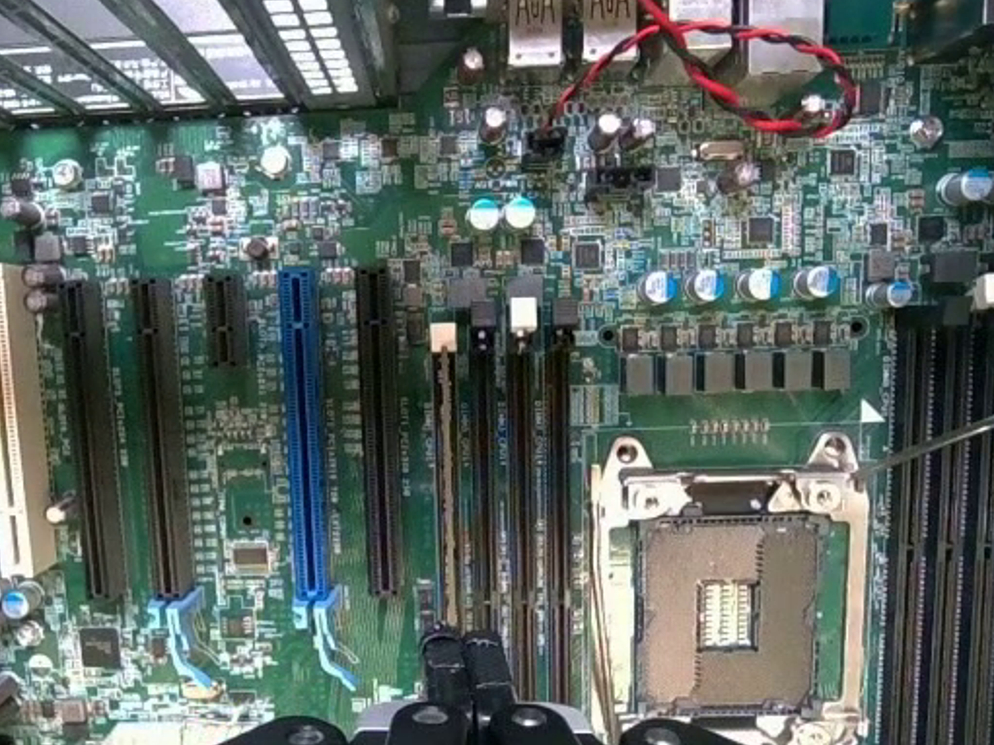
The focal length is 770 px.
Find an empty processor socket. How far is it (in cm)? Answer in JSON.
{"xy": [728, 596], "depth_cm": 21.3}
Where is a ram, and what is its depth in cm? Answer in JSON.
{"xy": [448, 489], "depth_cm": 21.3}
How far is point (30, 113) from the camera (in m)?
0.200
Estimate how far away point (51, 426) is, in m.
0.218
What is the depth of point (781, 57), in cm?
16.9
